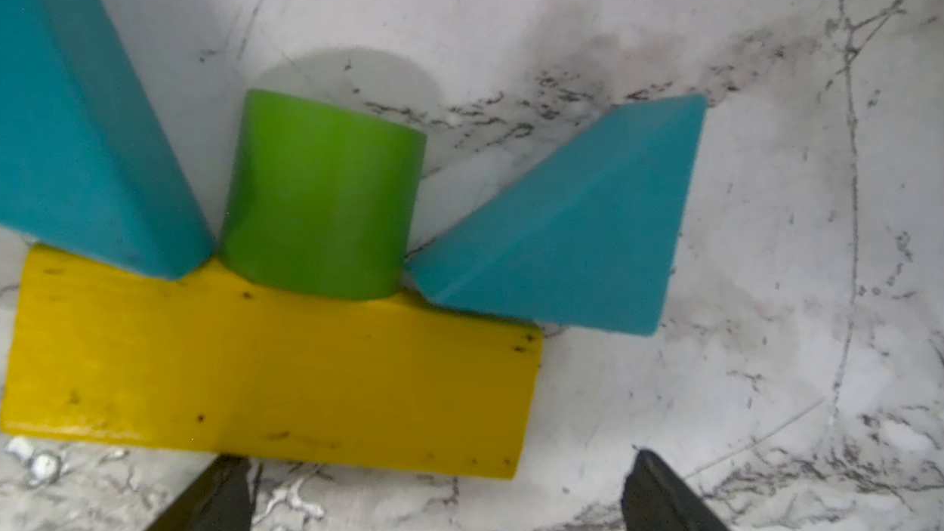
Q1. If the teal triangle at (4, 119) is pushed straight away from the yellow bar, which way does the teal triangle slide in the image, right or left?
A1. left

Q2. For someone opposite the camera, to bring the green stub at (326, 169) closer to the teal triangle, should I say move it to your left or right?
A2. right

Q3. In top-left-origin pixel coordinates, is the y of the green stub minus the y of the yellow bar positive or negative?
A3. negative

